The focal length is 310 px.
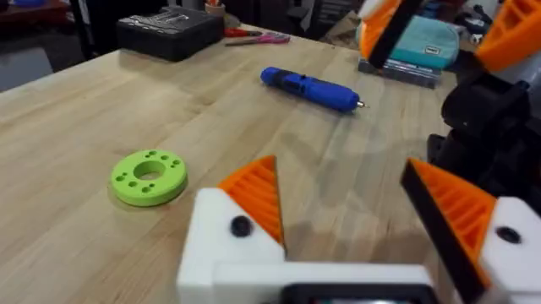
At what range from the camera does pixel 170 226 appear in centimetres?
34.5

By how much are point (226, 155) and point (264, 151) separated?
5.8 cm

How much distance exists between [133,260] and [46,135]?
0.893 feet

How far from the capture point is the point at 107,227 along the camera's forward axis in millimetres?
335

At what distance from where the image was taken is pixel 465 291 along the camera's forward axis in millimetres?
108

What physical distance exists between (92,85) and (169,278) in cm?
44.4

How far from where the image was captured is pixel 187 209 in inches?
14.45

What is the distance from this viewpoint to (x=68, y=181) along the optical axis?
38.3cm

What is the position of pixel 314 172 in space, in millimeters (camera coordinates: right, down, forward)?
(66, 25, 445)

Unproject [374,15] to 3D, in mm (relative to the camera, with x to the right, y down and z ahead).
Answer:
(92, -121, 266)

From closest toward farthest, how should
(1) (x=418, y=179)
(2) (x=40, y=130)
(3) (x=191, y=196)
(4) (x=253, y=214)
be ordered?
(4) (x=253, y=214), (1) (x=418, y=179), (3) (x=191, y=196), (2) (x=40, y=130)

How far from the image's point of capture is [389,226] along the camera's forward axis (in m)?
0.379

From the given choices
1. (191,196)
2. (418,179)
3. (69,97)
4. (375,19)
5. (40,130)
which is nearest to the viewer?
(418,179)

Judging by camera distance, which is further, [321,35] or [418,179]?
[321,35]

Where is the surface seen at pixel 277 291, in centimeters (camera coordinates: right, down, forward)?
(0.3, 3.9, 8.7)

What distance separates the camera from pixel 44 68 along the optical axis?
1331 millimetres

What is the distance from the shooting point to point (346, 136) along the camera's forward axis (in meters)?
0.532

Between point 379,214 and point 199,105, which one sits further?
point 199,105

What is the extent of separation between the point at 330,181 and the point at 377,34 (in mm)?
222

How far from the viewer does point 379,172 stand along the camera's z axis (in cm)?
46.1

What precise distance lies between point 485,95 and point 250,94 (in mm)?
396

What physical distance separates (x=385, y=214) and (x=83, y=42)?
264.1 cm

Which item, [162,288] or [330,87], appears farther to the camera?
[330,87]
